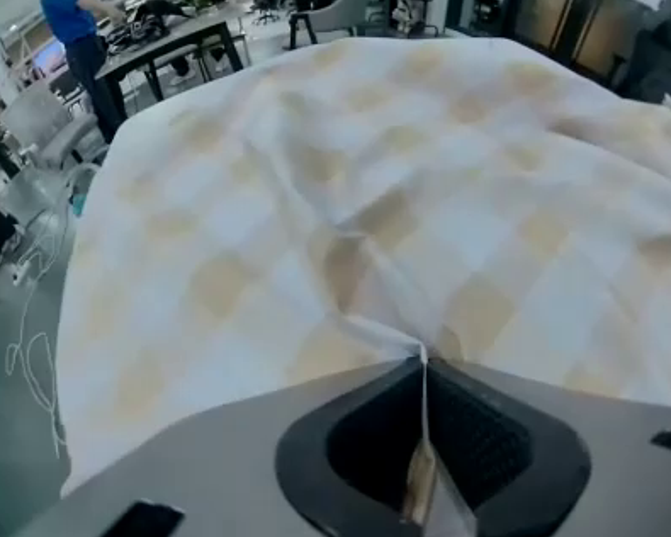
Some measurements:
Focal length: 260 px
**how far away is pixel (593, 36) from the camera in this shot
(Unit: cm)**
87.7 centimeters.

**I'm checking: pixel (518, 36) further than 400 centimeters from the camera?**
No.

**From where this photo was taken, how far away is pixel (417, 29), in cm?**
220.3 centimeters.

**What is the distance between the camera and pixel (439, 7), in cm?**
193.4 centimeters.

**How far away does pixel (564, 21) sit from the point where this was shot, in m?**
0.997 meters.

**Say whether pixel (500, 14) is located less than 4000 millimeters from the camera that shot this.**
Yes.

